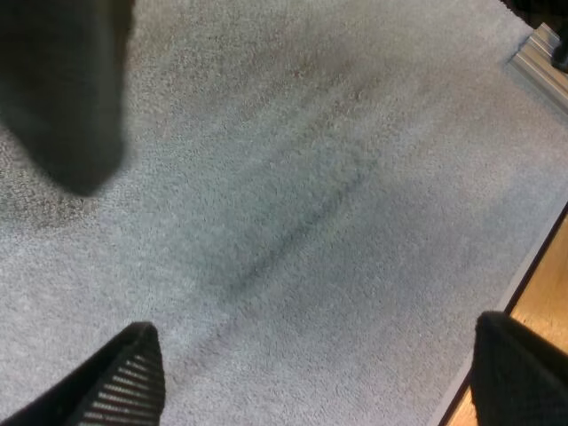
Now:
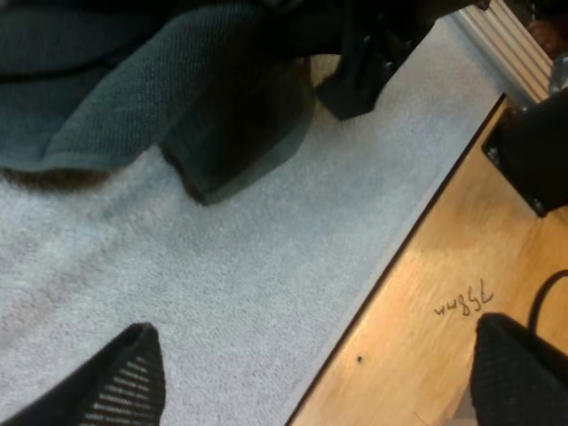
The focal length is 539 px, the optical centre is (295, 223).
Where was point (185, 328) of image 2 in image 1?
[294, 408]
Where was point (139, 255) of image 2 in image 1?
[250, 339]
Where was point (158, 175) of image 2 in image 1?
[263, 264]
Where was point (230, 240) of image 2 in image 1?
[330, 320]
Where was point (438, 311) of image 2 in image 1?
hidden
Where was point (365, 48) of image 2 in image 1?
moved
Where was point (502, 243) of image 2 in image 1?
out of view
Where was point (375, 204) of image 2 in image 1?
[471, 276]
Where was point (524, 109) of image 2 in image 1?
out of view
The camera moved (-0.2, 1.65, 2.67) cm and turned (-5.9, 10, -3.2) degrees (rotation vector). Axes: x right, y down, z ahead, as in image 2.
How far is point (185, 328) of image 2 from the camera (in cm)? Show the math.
Match in image 1: (294, 408)
Lens distortion: small
Without the rotation = (294, 408) rotated by (5.9, -10, 3.2) degrees = (192, 347)
Shift in y = 347 - 328 = 19 px
Pixels from centre = 347 - 223 = 124 px
Depth = (focal length * move down - pixels from centre * move ahead) / shift = (539 * 1.65 - 124 * 2.67) / 19 = (889.35 - 331.08) / 19 = 558.27 / 19 = 29.4 cm
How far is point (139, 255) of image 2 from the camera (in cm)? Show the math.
Match in image 1: (250, 339)
Lens distortion: small
Without the rotation = (250, 339) rotated by (5.9, -10, 3.2) degrees = (149, 279)
Shift in y = 279 - 255 = 24 px
Pixels from centre = 279 - 223 = 56 px
Depth = (focal length * move down - pixels from centre * move ahead) / shift = (539 * 1.65 - 56 * 2.67) / 24 = (889.35 - 149.52) / 24 = 739.83 / 24 = 30.8 cm
